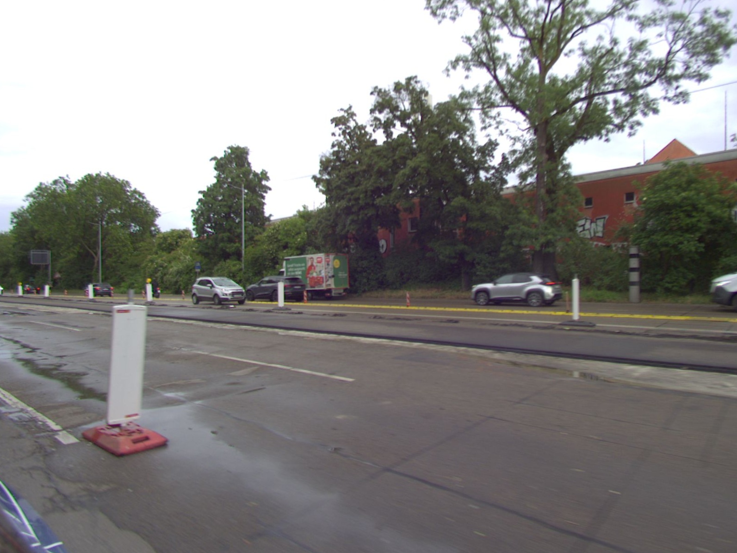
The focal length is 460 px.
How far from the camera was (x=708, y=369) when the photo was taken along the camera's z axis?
686cm

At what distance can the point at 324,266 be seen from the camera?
1159 inches

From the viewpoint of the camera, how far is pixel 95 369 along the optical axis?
29.1 feet

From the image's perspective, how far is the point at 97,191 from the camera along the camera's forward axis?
68.8 m

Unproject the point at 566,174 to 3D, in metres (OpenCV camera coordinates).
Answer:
(10.36, -5.19, 23.84)

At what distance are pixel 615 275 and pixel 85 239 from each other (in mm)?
78879

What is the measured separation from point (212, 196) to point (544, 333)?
40.0 meters

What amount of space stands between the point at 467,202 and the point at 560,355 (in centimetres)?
1907

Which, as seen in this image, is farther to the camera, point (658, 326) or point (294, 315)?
point (294, 315)

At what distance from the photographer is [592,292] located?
2164 cm

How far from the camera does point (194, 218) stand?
4668 centimetres

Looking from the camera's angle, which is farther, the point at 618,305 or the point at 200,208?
the point at 200,208

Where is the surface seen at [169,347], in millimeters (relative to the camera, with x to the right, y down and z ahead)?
(-4913, 1715, 11576)

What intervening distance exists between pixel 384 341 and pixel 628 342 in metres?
5.39

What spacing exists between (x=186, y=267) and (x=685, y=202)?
50.0 metres

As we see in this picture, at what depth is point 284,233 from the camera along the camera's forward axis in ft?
122

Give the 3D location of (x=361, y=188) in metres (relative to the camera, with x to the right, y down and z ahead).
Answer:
(-0.40, -5.33, 28.90)

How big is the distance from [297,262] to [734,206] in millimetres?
23932

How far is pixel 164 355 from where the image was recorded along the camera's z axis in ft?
33.3

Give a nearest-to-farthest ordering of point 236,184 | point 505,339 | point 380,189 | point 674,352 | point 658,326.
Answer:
1. point 674,352
2. point 505,339
3. point 658,326
4. point 380,189
5. point 236,184

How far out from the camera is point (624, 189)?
28.0 m

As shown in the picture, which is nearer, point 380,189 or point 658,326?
point 658,326

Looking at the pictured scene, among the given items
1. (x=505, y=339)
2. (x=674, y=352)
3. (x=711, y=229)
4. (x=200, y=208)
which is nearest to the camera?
(x=674, y=352)
